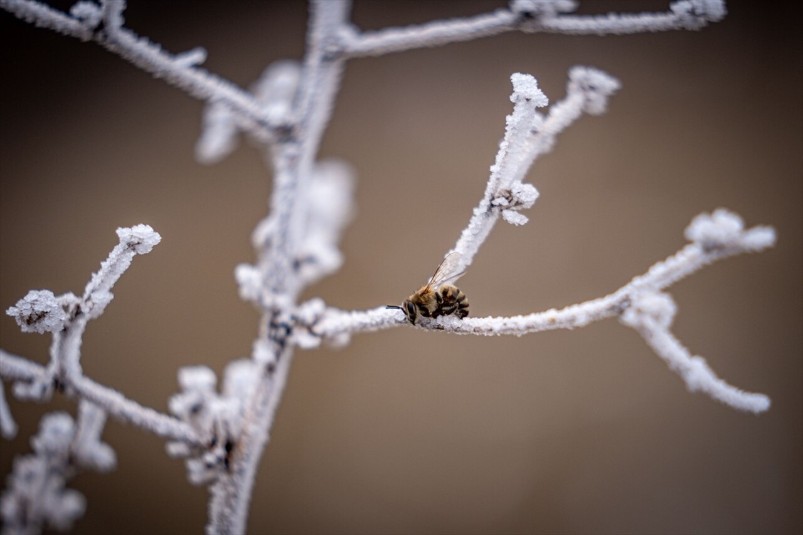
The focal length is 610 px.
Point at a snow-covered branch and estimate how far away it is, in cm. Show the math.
Location: (622, 305)
Endpoints: (316, 333), (773, 243)
Size in the image = √((773 − 316)² + (333 − 243)²) = 466 px
Real size ≈ 7.1 cm
Depth = focal length × real size / size in the image = 610 × 7.1 / 466 = 9.3 cm
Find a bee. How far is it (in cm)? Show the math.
Location: (438, 294)
Endpoints: (409, 320), (464, 271)
Size in the image = √((464 − 409)² + (320 − 271)²) = 74 px
Real size ≈ 1.2 cm
Depth = focal length × real size / size in the image = 610 × 1.2 / 74 = 9.9 cm
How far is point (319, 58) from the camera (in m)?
0.12
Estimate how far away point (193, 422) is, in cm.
11.3
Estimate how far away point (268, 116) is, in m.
0.12
